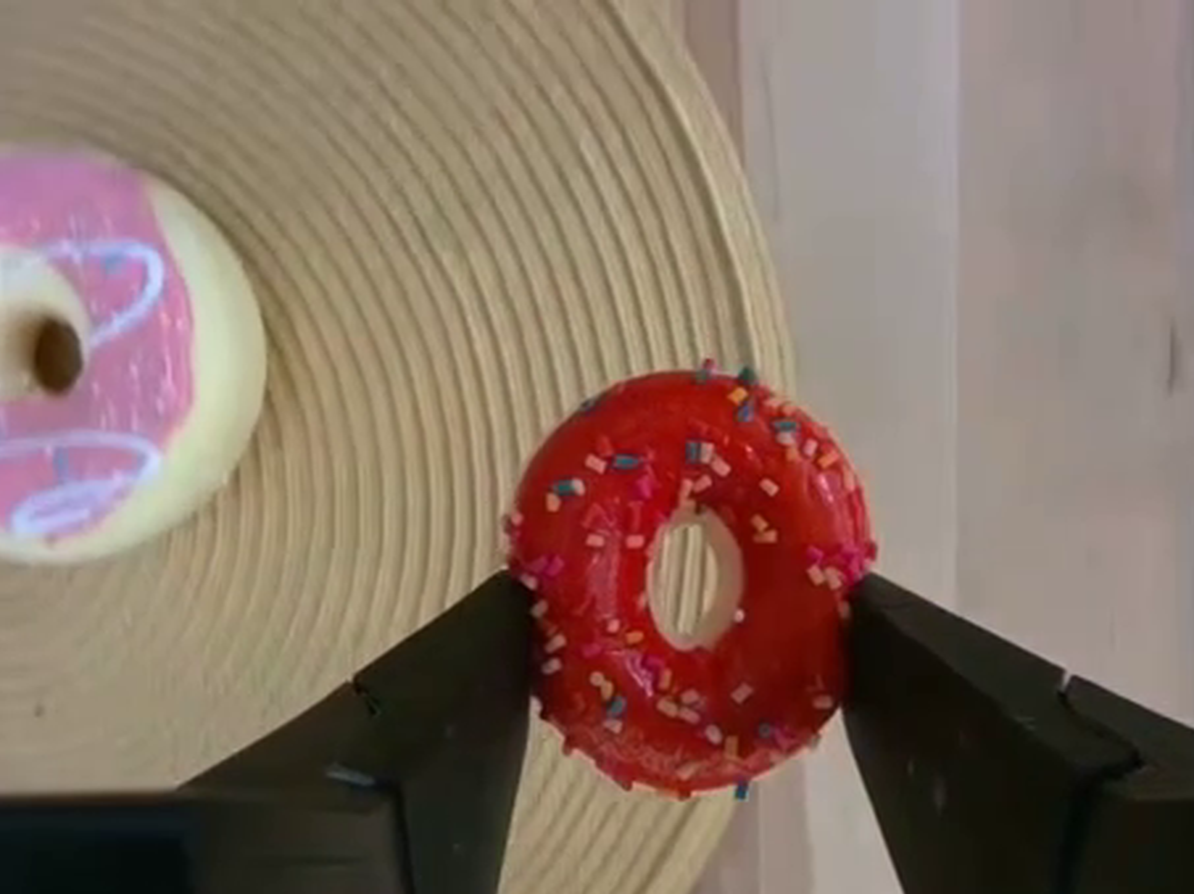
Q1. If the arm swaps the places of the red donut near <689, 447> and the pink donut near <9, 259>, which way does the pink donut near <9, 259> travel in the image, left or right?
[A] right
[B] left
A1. [A] right

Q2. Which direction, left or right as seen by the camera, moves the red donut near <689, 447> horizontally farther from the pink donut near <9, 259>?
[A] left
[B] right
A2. [B] right

